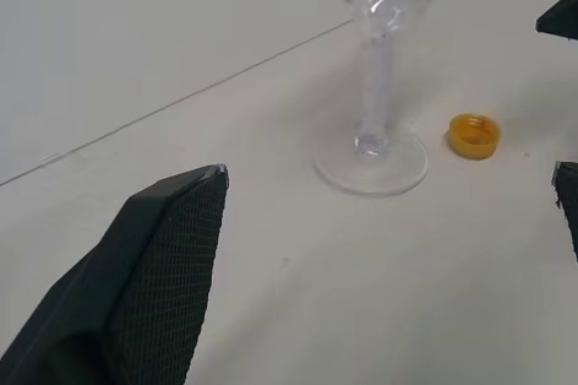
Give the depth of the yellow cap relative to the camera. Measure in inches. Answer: 11.5
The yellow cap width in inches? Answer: 1.3
